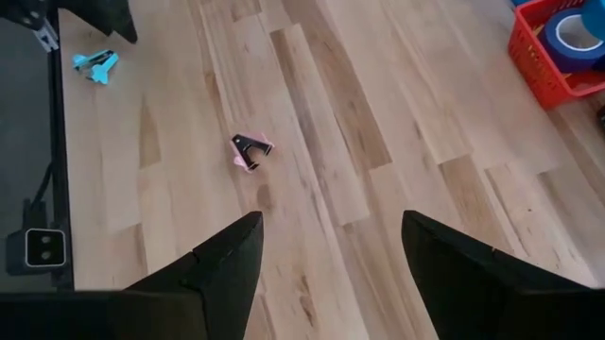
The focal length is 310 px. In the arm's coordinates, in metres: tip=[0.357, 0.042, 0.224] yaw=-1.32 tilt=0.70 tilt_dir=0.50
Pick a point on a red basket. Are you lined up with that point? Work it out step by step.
Red basket: pixel (558, 88)
Where the gripper would land, going straight down: (362, 254)
Gap right in the image ≈ 0.199 m
Gap up in the image ≈ 0.153 m
Image right, in the arm's axes = (cos(yaw), sin(yaw)) = (cos(-1.32), sin(-1.32)) = (0.248, -0.969)
Image up, in the arm's axes = (-sin(yaw), cos(yaw)) = (0.969, 0.248)
Move = gap right · image right + gap up · image up = 0.199 · (0.248, -0.969) + 0.153 · (0.969, 0.248) = (0.198, -0.155) m
Target = tip + move = (0.357, 0.042) + (0.198, -0.155) = (0.555, -0.113) m
Distance to move = √(0.198² + (-0.155)²) = 0.251 m
Lined up (within 0.02 m)? 0.251 ≥ 0.02, so no
